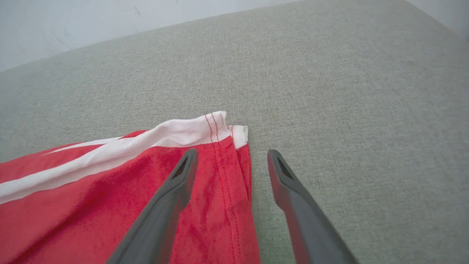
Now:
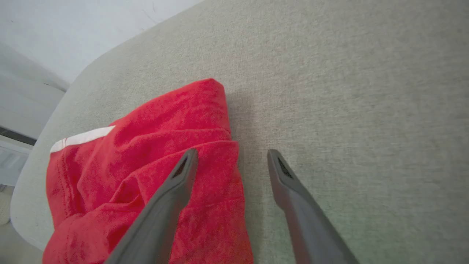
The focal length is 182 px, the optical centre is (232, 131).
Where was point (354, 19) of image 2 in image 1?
[218, 90]
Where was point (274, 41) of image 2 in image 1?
[158, 99]
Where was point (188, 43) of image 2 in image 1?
[84, 85]
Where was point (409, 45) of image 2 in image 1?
[246, 117]
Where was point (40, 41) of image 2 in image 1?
out of view
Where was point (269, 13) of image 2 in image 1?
[162, 71]
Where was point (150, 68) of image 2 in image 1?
[39, 108]
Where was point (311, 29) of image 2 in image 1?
[187, 94]
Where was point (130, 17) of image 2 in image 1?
[37, 38]
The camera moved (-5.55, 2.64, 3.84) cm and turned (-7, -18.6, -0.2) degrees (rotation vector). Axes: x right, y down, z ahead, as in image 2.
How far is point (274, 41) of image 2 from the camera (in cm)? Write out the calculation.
Same point in image 1: (158, 99)
Lens distortion: small
Without the rotation = (158, 99) rotated by (7, 18.6, 0.2) degrees = (220, 78)
Disparity in x = 220 - 274 = -54 px
Pixels from centre = 220 - 232 = -12 px
Depth = (focal length * move right - pixels from centre * move ahead) / disparity = (182 * (-5.55) - (-12) * 3.84) / (-54) = (-1010.1 - (-46.08)) / (-54) = -964.02 / (-54) = 17.9 cm
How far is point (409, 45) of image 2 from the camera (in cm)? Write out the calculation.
Same point in image 1: (246, 117)
Lens distortion: too large to triangulate
Depth ≈ 11.9 cm
